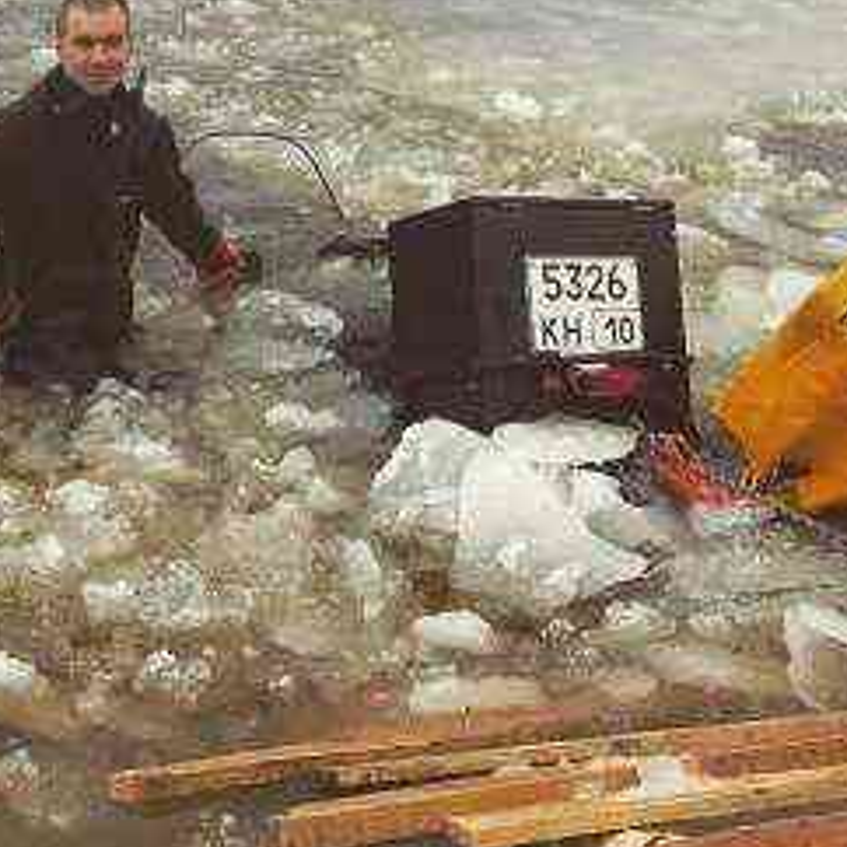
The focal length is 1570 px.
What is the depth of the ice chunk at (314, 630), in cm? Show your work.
Edges: (267, 636), (352, 636)
True size ≈ 21.3 cm
Size in pixels = 352 − 267 = 85 px
Distance = focal length × true size / size in pixels = 1570 × 21.3 / 85 = 393.4 cm
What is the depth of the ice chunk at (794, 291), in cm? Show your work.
Edges: (773, 322), (822, 274)
True size ≈ 25.8 cm
Size in pixels = √((822 − 773)² + (322 − 274)²) = 69 px
Distance = focal length × true size / size in pixels = 1570 × 25.8 / 69 = 587.0 cm
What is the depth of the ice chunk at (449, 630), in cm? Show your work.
Edges: (410, 632), (498, 636)
True size ≈ 22.0 cm
Size in pixels = √((498 − 410)² + (636 − 632)²) = 88 px
Distance = focal length × true size / size in pixels = 1570 × 22.0 / 88 = 392.5 cm
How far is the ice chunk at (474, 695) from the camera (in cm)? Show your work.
Edges: (404, 697), (544, 695)
True size ≈ 33.1 cm
Size in pixels = √((544 − 404)² + (697 − 695)²) = 140 px
Distance = focal length × true size / size in pixels = 1570 × 33.1 / 140 = 371.2 cm
